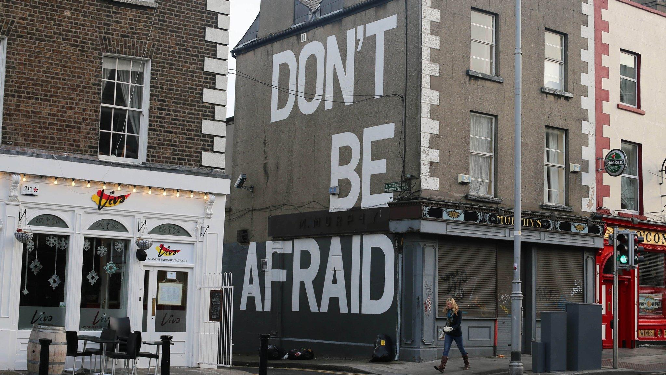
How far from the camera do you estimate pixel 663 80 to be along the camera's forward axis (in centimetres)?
2544

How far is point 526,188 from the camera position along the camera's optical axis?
2147 cm

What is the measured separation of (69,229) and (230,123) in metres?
13.6

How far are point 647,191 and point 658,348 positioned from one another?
4.89m

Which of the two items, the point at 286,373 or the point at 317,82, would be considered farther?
the point at 317,82

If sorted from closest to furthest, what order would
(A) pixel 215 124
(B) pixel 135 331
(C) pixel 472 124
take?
(B) pixel 135 331 < (A) pixel 215 124 < (C) pixel 472 124

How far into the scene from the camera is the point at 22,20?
582 inches

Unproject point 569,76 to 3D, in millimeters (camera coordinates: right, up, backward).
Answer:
(6964, 3283, -22719)

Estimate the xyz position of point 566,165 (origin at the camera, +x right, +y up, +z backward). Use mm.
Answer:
(6806, 632, -22516)

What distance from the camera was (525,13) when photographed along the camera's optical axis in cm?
2191

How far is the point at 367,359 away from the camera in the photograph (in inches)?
791

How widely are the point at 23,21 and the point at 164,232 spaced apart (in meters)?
4.95

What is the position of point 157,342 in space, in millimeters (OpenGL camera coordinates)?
(-3085, -2730, -13578)

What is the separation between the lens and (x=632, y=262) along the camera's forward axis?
17.9 m

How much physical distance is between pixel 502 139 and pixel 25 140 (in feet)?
40.5

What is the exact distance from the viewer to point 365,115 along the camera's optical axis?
21.5m

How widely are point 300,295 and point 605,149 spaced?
10.2 m

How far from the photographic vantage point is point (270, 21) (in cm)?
2578

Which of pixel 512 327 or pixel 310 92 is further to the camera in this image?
pixel 310 92

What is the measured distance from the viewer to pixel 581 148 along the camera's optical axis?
2284cm

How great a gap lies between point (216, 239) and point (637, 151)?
1486 cm

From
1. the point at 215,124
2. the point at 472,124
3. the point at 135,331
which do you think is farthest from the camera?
the point at 472,124

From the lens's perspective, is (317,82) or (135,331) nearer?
(135,331)
